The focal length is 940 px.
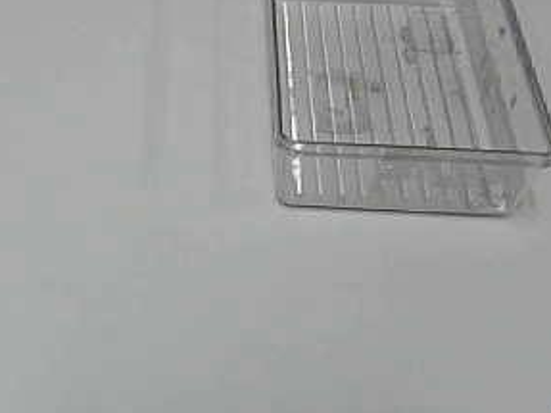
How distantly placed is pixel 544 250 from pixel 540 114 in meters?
0.07

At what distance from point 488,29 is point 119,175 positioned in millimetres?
225

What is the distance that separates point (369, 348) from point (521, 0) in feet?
0.97

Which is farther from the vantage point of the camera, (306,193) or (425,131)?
(425,131)

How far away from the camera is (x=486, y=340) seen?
0.44m

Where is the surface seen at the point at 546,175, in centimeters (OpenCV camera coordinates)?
(14.2, -1.6, 52.2)

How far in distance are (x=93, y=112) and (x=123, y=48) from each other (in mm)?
57

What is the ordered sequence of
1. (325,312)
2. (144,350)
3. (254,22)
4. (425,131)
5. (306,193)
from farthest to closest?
(254,22)
(425,131)
(306,193)
(325,312)
(144,350)

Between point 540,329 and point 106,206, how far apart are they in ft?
0.70

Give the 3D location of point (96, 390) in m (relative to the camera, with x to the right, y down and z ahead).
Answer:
(-0.076, 0.079, 0.396)

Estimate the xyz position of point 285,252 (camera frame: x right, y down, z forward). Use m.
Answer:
(0.005, 0.022, 0.463)

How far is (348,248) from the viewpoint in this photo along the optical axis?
0.47 metres

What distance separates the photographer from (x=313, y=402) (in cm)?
40.8

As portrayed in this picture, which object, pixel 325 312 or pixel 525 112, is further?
pixel 525 112

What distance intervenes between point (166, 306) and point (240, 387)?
0.05 meters

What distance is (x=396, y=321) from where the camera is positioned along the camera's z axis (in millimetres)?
444

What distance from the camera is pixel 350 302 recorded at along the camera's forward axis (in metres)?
0.45

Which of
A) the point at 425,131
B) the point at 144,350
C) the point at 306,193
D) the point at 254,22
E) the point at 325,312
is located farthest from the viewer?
the point at 254,22

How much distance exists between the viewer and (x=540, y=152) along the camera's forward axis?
0.46m

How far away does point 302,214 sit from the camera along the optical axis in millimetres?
481

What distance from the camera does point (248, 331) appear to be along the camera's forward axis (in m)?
0.43

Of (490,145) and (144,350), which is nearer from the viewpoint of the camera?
(144,350)

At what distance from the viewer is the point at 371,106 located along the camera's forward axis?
1.781 ft
